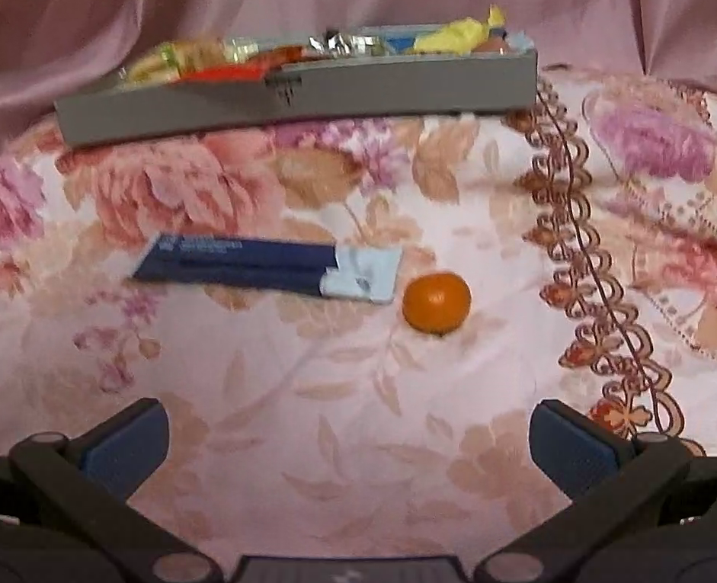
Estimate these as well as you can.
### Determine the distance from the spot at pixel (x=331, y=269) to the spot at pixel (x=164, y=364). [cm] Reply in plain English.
The direct distance between the spot at pixel (x=331, y=269) and the spot at pixel (x=164, y=364) works out to 10.8 cm.

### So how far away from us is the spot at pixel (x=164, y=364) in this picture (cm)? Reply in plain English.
The camera is separated from the spot at pixel (x=164, y=364) by 29.2 cm.

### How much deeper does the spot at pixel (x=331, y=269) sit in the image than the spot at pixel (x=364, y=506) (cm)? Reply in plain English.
The distance from the camera to the spot at pixel (x=331, y=269) minus the distance to the spot at pixel (x=364, y=506) comes out to 10.9 cm.

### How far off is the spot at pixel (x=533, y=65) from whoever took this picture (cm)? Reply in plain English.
From the viewpoint of this photo, the spot at pixel (x=533, y=65) is 32.7 cm away.

